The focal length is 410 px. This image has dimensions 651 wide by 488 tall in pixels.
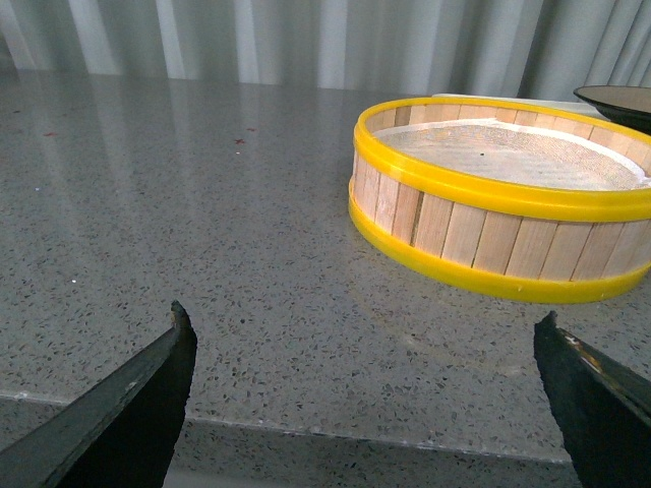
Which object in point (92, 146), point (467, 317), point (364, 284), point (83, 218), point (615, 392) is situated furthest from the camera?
point (92, 146)

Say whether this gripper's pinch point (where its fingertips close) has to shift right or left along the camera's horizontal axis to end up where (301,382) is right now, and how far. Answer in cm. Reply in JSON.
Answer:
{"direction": "left", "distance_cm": 1.9}

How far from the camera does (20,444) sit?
0.06m

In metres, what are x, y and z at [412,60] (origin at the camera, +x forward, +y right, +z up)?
(0.721, 0.156, 0.338)

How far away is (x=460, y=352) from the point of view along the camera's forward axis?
196mm

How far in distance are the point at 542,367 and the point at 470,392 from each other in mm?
86

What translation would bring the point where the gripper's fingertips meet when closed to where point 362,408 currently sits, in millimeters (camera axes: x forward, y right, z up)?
(65, 7, -44)

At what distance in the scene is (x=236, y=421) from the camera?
0.526 feet

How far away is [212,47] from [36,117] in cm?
35.1

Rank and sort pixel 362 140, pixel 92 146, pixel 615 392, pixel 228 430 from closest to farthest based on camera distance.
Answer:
pixel 615 392, pixel 228 430, pixel 362 140, pixel 92 146

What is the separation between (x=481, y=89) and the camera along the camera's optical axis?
72.9cm

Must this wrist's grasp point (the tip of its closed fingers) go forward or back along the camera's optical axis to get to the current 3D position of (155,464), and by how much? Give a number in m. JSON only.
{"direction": "back", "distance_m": 0.021}

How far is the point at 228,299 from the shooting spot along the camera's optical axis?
0.22m

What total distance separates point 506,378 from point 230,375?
0.12m

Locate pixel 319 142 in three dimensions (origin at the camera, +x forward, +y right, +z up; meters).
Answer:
(0.469, -0.006, 0.124)

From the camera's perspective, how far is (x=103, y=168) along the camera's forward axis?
37.7 cm

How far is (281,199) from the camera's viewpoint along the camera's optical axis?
33.3cm

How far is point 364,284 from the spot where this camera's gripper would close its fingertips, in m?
0.14

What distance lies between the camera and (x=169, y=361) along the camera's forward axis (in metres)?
0.08

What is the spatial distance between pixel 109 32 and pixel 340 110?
1.526 ft

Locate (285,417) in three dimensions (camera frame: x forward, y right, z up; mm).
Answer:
(162, -16, -67)

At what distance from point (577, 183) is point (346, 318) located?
232mm

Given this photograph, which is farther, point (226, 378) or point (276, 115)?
point (276, 115)

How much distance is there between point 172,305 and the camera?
21.1 cm

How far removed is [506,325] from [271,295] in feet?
0.42

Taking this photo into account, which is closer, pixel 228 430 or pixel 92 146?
pixel 228 430

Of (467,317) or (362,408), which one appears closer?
(362,408)
